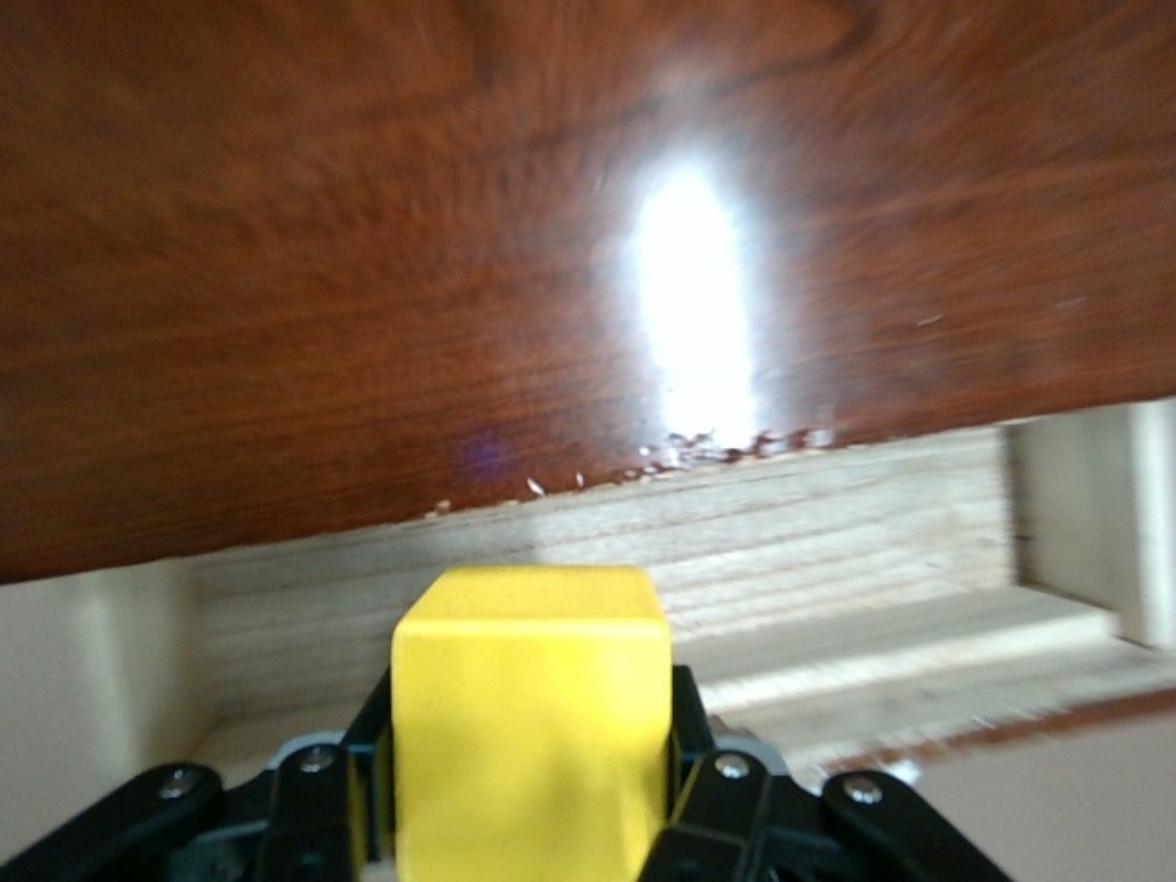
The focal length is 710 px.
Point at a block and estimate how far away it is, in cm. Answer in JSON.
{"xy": [528, 669], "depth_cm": 12.3}
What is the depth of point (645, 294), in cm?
16.5
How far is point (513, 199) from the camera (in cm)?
16.0
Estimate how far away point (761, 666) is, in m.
0.23
